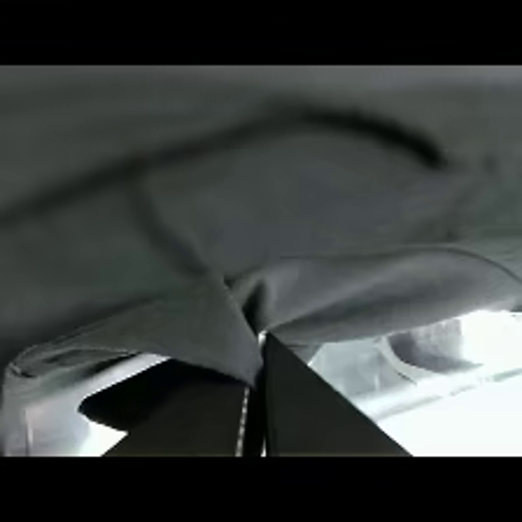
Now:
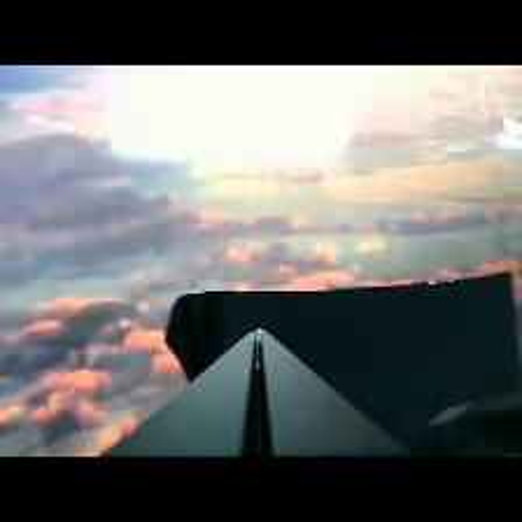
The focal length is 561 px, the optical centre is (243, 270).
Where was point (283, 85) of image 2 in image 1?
out of view
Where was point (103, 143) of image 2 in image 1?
out of view
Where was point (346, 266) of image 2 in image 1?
out of view
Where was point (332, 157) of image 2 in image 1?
out of view
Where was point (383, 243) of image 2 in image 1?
out of view
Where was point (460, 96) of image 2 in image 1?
out of view
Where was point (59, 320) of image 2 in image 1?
out of view
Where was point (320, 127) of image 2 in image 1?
out of view
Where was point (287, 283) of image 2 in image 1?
out of view
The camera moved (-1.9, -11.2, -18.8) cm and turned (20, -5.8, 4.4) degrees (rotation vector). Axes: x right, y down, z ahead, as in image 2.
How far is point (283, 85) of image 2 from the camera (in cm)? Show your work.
In image 1: out of view, so can't triangulate
Depth ≈ 47.3 cm
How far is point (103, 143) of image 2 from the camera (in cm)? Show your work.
In image 1: out of view, so can't triangulate
Depth ≈ 42.4 cm
